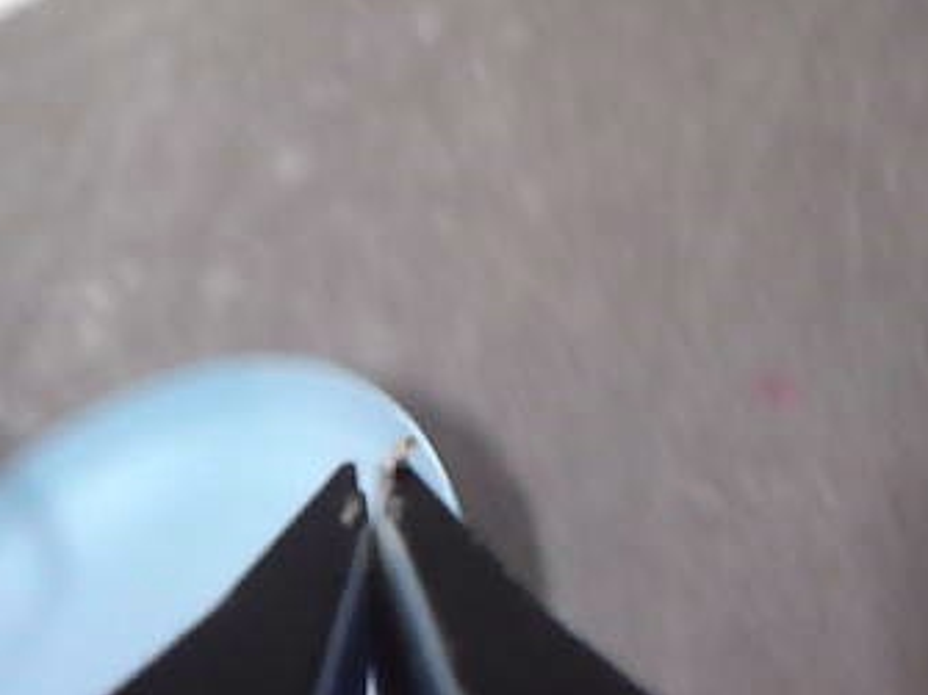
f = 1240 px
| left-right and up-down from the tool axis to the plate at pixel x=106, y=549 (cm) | 7.9 left, then 14.5 down |
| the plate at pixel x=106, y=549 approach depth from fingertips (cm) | 20.1 |
